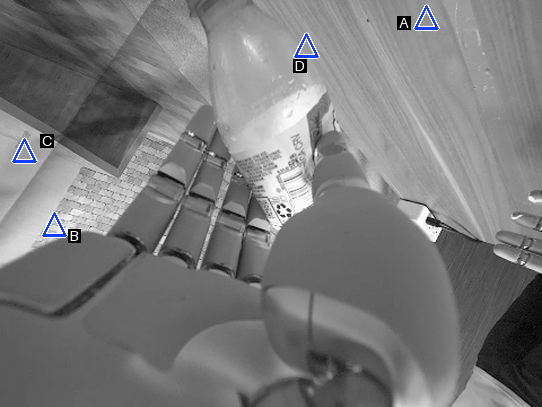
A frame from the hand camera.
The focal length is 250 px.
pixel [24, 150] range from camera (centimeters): 32
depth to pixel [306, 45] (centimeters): 40
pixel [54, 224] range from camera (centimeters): 35
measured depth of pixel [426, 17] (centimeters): 27
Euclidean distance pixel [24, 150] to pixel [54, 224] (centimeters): 10
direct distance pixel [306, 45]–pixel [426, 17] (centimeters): 17
